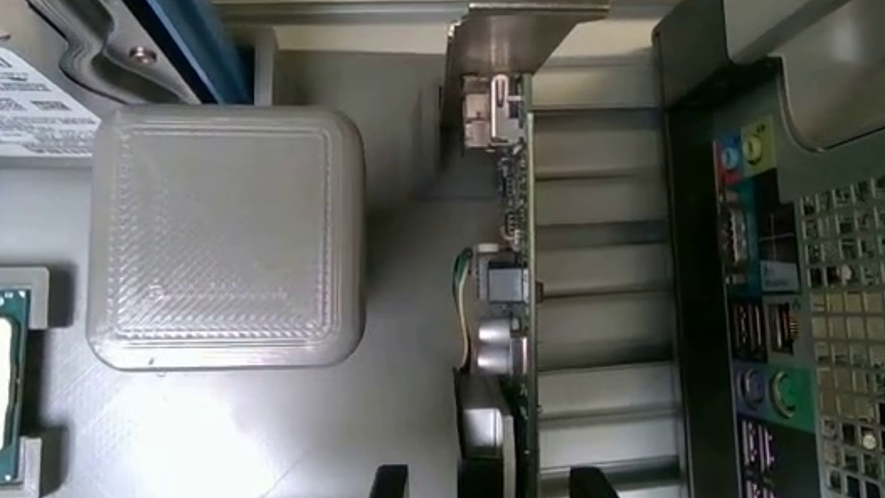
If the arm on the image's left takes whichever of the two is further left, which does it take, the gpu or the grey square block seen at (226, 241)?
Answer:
The grey square block
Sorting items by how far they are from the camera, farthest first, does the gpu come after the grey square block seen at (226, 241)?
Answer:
No
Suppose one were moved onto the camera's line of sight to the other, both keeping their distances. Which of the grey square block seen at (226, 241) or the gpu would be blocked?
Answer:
The gpu
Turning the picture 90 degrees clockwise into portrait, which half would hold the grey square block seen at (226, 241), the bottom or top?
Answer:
Top
